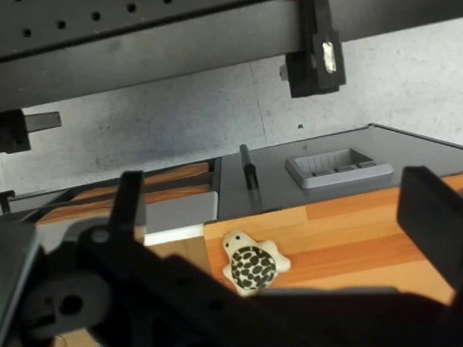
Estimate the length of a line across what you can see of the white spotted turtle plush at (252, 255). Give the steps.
Physical size: about 5.8 cm
Endpoints: (227, 277), (271, 241)
Apparent size = sqrt((271 - 227)^2 + (277 - 241)^2) = 57 px
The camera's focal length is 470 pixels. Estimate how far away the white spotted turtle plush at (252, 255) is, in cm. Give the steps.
Depth = focal length * physical size / apparent size = 470 * 5.8 / 57 = 47.8 cm
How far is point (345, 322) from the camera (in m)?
0.087
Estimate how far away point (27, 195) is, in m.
1.105
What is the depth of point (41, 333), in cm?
11.0
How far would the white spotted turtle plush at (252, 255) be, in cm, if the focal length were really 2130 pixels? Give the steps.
Depth = focal length * physical size / apparent size = 2130 * 5.8 / 57 = 216.7 cm
